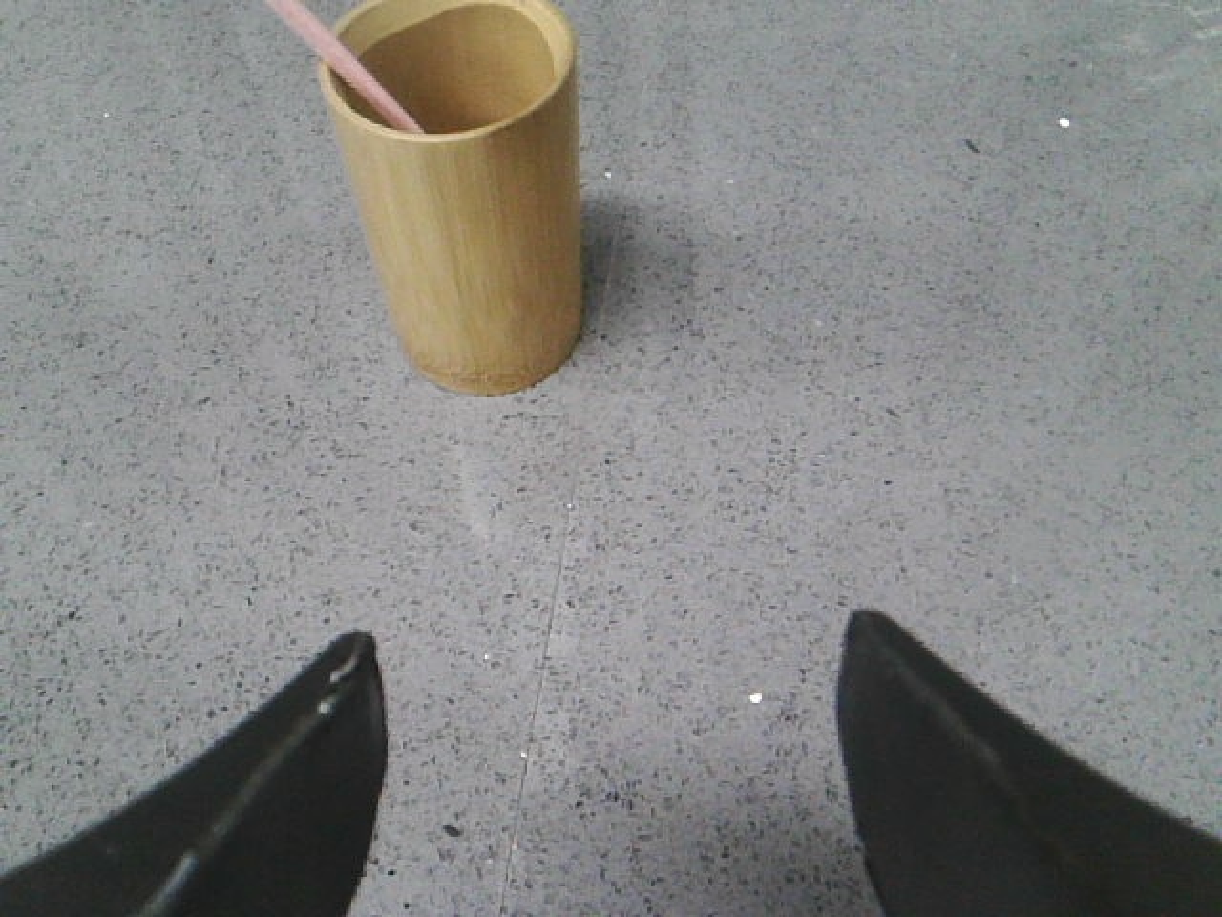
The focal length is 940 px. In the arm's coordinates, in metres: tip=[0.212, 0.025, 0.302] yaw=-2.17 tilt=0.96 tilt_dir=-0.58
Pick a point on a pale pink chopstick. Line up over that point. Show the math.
Pale pink chopstick: pixel (346, 65)
Where the gripper would land: below the image
Error right in the image ≈ -0.082 m
Error up in the image ≈ 0.220 m
Image right, in the arm's axes = (cos(yaw), sin(yaw)) = (cos(-2.17), sin(-2.17)) = (-0.564, -0.826)
Image up, in the arm's axes = (-sin(yaw), cos(yaw)) = (0.826, -0.564)
Move = error right * image right + error up * image up = -0.082 * (-0.564, -0.826) + 0.220 * (0.826, -0.564) = (0.228, -0.056) m
Goal = tip + move = (0.212, 0.025) + (0.228, -0.056) = (0.440, -0.031) m
Distance to move = sqrt(0.228^2 + (-0.056)^2) = 0.235 m
Lined up before moving (within 0.02 m)? 0.235 >= 0.02, so no
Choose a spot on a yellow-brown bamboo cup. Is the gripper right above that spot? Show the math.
Yellow-brown bamboo cup: pixel (468, 199)
Where the gripper would land: below the image
Error right in the image ≈ -0.047 m
Error up in the image ≈ 0.188 m
Image right, in the arm's axes = (cos(yaw), sin(yaw)) = (cos(-2.17), sin(-2.17)) = (-0.564, -0.826)
Image up, in the arm's axes = (-sin(yaw), cos(yaw)) = (0.826, -0.564)
Move = error right * image right + error up * image up = -0.047 * (-0.564, -0.826) + 0.188 * (0.826, -0.564) = (0.182, -0.067) m
Goal = tip + move = (0.212, 0.025) + (0.182, -0.067) = (0.394, -0.042) m
Distance to move = sqrt(0.182^2 + (-0.067)^2) = 0.194 m
Lined up (within 0.02 m)? 0.194 >= 0.02, so no
